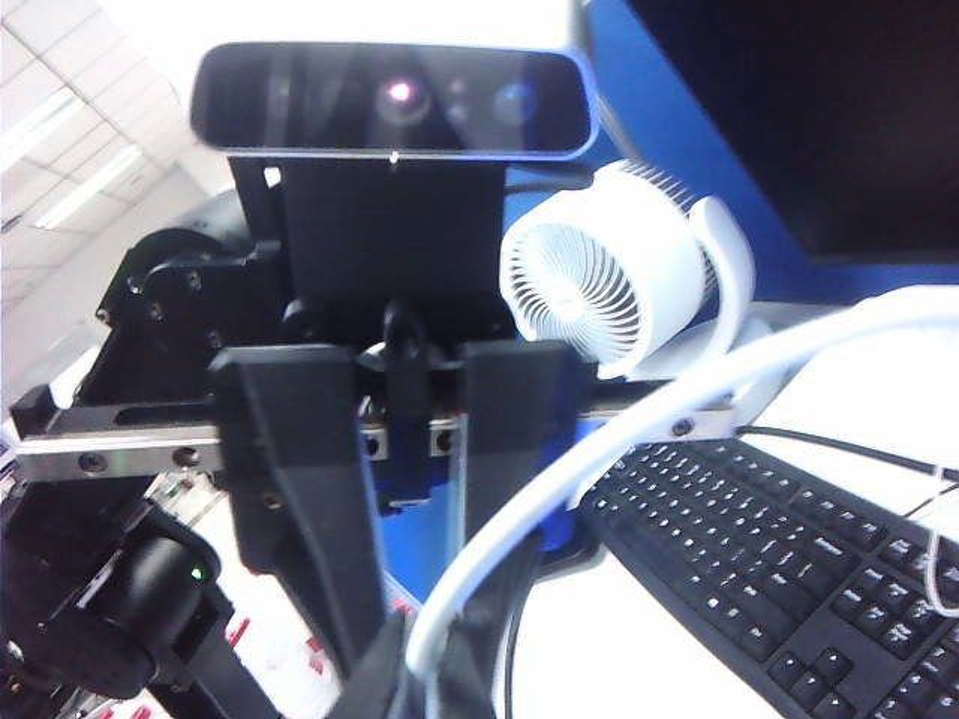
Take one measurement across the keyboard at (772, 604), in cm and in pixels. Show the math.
Actual span ≈ 14.8 cm
Edge pixels: (722, 661), (865, 501)
Apparent span = √((865 - 722)² + (661 - 501)²) = 215 px
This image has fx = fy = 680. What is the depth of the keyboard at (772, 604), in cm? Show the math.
Depth = focal length · actual span / apparent span = 680 · 14.8 / 215 = 46.8 cm
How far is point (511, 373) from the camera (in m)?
0.142
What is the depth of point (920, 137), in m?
0.363
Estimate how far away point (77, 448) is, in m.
0.155
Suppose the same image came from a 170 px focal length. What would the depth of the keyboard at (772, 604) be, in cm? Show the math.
Depth = focal length · actual span / apparent span = 170 · 14.8 / 215 = 11.7 cm
